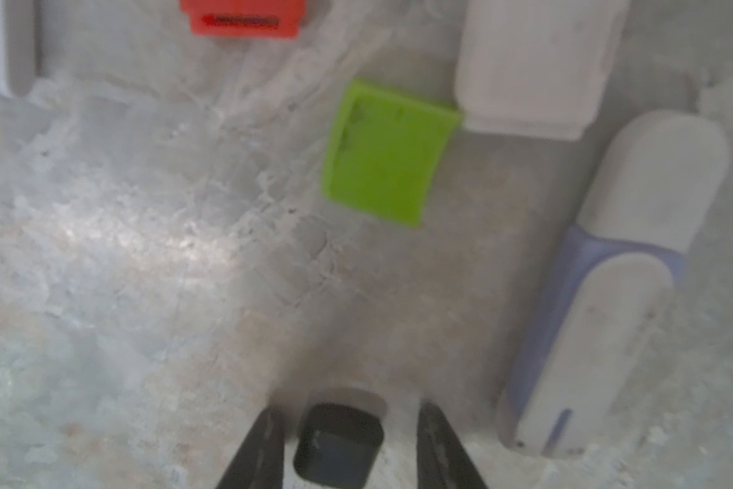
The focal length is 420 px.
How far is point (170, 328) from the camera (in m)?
0.09
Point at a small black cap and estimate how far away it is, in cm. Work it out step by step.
Position in the image: (337, 449)
Endpoints: (298, 435), (376, 456)
Span in the image = sqrt((376 - 298)^2 + (456 - 435)^2) = 81 px
Physical span: about 1.7 cm
Distance from the camera = focal length * physical span / span in the image = 420 * 1.7 / 81 = 8.8 cm
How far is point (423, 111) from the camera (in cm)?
6.4
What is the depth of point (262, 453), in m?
0.08
